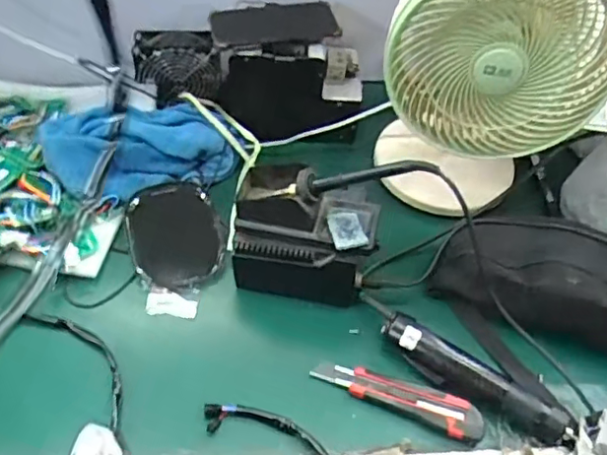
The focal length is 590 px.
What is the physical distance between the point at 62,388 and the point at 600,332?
58.1 centimetres

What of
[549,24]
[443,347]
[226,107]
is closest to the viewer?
[549,24]

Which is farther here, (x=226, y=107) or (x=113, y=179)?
(x=226, y=107)

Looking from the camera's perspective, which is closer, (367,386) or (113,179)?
(367,386)

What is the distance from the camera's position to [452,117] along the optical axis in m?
0.667

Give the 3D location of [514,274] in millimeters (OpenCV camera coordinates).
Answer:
(232, 52, 656)

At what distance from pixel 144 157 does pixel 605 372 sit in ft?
1.934

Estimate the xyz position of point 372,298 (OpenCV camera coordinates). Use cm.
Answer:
(7.9, 8.2, 67.5)

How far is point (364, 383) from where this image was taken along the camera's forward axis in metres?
0.619

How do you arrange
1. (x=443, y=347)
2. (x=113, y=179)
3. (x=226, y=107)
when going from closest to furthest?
1. (x=443, y=347)
2. (x=113, y=179)
3. (x=226, y=107)

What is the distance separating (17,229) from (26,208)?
0.037 metres

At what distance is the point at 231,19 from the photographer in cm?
78.7

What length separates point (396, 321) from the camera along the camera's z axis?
64.4 centimetres

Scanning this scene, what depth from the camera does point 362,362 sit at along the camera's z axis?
0.658 metres

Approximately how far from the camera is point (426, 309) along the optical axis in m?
0.671

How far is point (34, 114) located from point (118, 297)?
315 millimetres

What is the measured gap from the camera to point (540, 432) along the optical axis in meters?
0.603

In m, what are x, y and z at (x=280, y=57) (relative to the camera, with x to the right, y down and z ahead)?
(-0.031, -0.222, 0.769)

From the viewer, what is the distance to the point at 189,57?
2.679ft

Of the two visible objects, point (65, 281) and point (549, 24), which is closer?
point (549, 24)

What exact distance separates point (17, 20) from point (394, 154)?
557 millimetres

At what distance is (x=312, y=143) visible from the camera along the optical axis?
819 mm

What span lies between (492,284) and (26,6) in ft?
2.325
